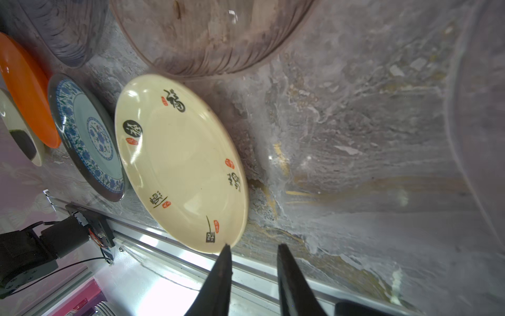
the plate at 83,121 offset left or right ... 22 cm left
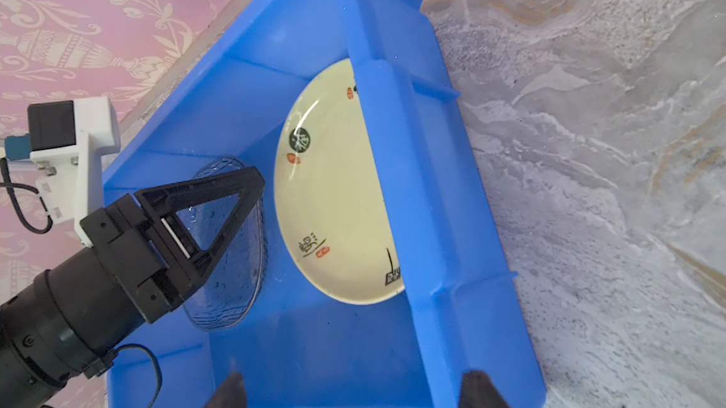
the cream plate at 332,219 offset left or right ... 1 cm left
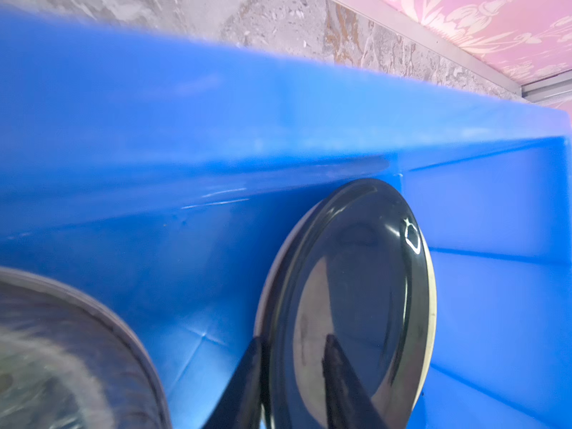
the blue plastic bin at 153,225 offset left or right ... 6 cm left
